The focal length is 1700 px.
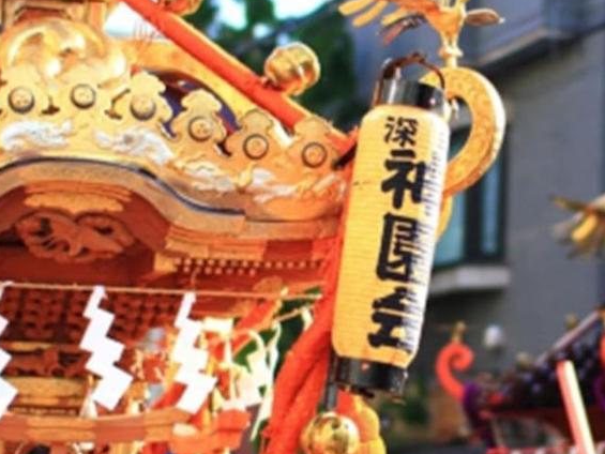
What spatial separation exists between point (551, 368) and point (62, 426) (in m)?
7.17

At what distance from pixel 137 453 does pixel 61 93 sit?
121 cm

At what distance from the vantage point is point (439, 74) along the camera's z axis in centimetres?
503

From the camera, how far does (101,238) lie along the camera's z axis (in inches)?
210

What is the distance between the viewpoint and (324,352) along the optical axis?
15.9 ft

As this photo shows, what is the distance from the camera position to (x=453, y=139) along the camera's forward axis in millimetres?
17358

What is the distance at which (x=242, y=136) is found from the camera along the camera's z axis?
505 centimetres

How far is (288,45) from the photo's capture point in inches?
211

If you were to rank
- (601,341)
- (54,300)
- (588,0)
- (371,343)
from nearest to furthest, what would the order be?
(371,343), (54,300), (601,341), (588,0)

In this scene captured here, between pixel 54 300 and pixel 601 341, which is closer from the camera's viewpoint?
pixel 54 300

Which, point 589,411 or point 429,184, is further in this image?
point 589,411

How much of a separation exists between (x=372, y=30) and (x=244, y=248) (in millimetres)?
15433

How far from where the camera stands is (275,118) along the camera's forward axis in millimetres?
5342

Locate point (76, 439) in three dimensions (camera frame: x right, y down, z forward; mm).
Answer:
(-669, 631, 5071)

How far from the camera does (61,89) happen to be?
4956 millimetres

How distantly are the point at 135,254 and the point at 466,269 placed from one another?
13.1m

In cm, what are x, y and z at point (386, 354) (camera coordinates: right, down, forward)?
(23, 35, 468)

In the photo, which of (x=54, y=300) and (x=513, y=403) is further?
(x=513, y=403)

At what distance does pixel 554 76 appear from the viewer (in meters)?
17.6

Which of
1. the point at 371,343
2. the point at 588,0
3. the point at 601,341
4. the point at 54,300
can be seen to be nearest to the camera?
the point at 371,343

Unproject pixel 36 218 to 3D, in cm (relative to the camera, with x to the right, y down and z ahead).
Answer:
(-81, -2, 527)

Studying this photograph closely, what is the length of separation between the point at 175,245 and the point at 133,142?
36cm

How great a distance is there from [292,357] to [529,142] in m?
13.4
